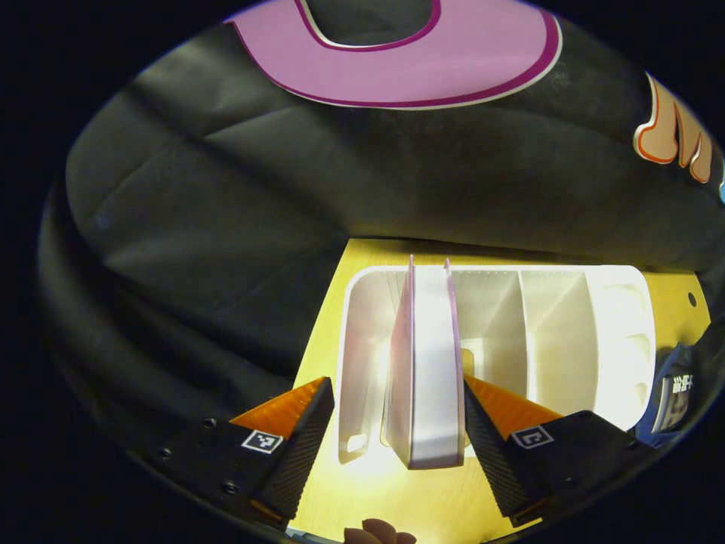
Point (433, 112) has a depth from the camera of 0.182 metres.
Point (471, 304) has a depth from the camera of 0.264 metres.
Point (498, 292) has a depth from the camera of 0.240 metres.
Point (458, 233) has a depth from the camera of 0.364 metres.
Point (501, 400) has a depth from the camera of 0.097 metres.
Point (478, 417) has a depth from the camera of 0.091 metres.
